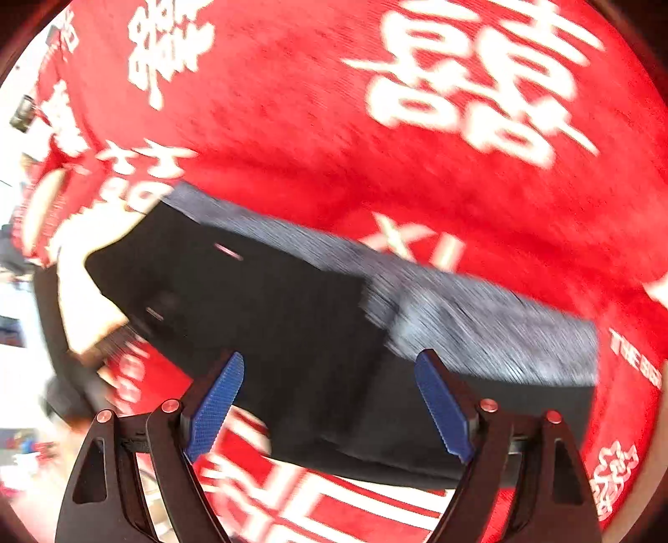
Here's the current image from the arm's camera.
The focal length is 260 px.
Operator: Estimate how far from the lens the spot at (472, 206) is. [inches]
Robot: Roughly 8.5 inches
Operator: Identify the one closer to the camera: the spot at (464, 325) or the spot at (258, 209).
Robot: The spot at (464, 325)
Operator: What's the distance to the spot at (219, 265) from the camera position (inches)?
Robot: Roughly 10.4 inches
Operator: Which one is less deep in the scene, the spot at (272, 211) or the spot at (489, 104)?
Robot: The spot at (489, 104)
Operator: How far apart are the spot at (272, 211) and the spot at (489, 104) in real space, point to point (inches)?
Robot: Roughly 10.2 inches
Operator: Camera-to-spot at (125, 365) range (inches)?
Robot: Roughly 10.0 inches
